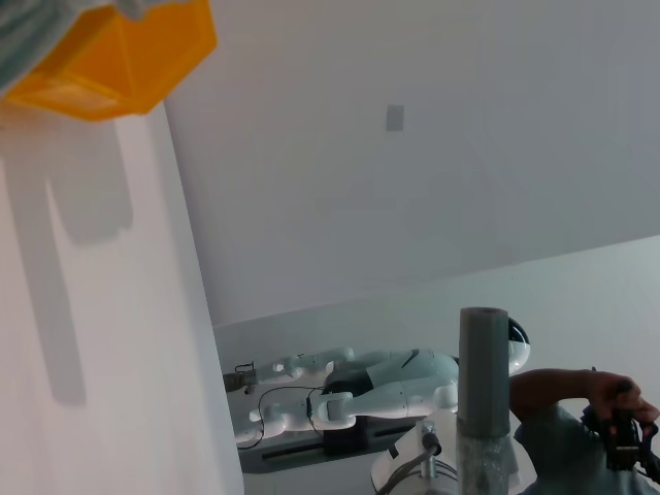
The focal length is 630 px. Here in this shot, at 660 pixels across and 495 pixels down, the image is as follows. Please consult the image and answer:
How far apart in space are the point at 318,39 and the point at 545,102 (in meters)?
0.279

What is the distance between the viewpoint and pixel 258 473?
2032mm

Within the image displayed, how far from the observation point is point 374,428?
6.502 ft

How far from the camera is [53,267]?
0.393 metres

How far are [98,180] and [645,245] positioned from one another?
2522 millimetres

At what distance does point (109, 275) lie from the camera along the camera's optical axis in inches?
18.85

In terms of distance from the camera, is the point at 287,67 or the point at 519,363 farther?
the point at 519,363

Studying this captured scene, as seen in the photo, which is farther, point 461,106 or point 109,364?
point 461,106

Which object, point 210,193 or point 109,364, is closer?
point 109,364

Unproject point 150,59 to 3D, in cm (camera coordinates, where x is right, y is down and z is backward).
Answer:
(-11.4, -12.6, -41.8)

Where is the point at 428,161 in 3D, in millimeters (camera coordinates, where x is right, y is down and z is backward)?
(128, -107, -756)

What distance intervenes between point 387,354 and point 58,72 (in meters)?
2.037

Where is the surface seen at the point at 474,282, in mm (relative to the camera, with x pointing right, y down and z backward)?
(622, 130, -2570)

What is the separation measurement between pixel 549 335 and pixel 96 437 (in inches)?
94.82

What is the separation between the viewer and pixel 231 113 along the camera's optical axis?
76.3 centimetres

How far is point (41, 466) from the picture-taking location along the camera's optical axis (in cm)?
33.5

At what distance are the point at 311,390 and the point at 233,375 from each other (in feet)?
1.718

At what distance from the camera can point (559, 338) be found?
8.373ft

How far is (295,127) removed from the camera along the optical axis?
0.761 meters

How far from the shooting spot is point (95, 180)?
1.610ft

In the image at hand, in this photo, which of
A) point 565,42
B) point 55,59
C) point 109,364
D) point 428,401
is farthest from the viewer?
point 428,401

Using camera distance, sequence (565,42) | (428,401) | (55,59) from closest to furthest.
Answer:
(55,59), (565,42), (428,401)

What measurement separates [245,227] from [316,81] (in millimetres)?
195
